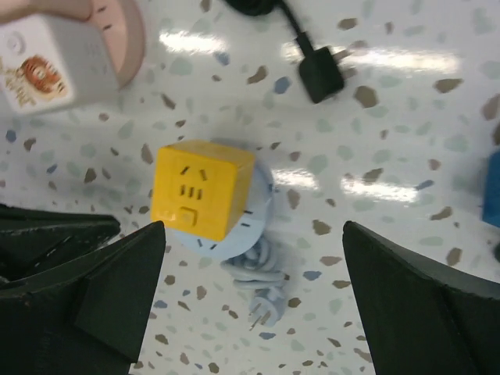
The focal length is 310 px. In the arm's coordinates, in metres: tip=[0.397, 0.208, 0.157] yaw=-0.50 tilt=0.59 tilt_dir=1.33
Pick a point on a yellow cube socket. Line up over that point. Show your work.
Yellow cube socket: at (204, 177)
Spot straight below the gripper: (282, 164)
Offset right in the image ≈ -0.045 m
Offset up in the image ≈ 0.008 m, ignoring height (the point only appears below the landing spot because of the viewpoint)
Image right, in the arm's axes = (cos(yaw), sin(yaw)) = (cos(-0.50), sin(-0.50)) = (0.878, -0.479)
Image up, in the arm's axes = (-sin(yaw), cos(yaw)) = (0.479, 0.878)
Move = offset right × image right + offset up × image up = -0.045 × (0.878, -0.479) + 0.008 × (0.479, 0.878) = (-0.036, 0.029) m
New position = tip + move = (0.397, 0.208) + (-0.036, 0.029) = (0.361, 0.237) m
Length of the move = √((-0.036)² + 0.029²) = 0.046 m
Lined up before the move (within 0.02 m)? 0.046 ≥ 0.02, so no
